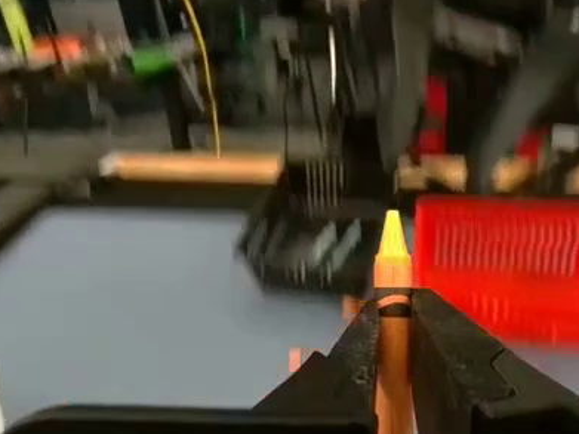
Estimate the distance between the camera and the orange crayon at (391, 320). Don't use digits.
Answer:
Four inches.
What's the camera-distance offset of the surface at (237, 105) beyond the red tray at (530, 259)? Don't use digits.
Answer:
One hundred thirty-nine inches.
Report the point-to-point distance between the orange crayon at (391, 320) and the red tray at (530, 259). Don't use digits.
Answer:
Fourteen inches.
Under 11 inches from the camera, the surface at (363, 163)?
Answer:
No.
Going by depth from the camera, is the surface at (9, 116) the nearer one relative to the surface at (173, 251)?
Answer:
No.
